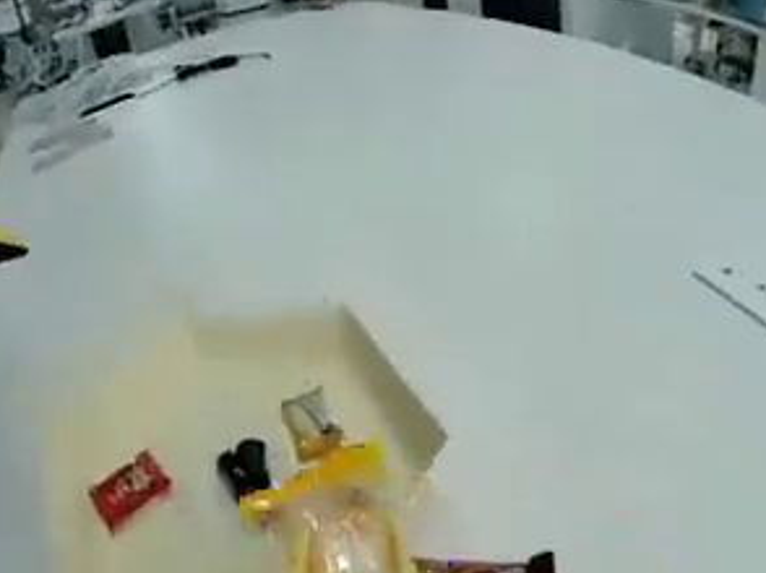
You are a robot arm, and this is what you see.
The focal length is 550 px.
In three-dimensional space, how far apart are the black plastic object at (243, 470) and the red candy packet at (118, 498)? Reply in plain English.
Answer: Best guess: 2.8 inches.
